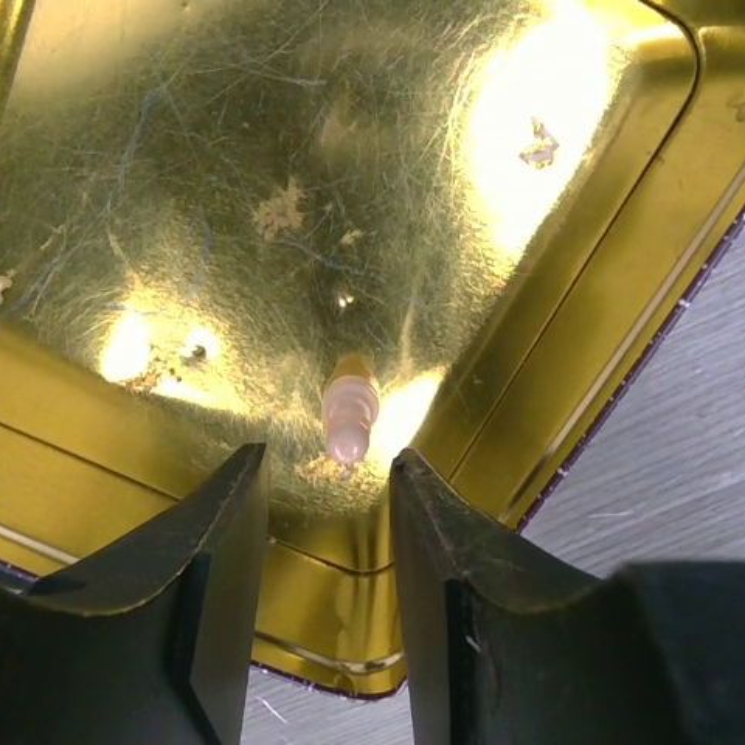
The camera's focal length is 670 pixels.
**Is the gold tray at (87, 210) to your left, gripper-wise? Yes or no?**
Yes

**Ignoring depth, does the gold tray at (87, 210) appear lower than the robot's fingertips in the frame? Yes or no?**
No

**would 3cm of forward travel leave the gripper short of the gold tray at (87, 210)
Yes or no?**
Yes

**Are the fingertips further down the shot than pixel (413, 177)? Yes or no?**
Yes

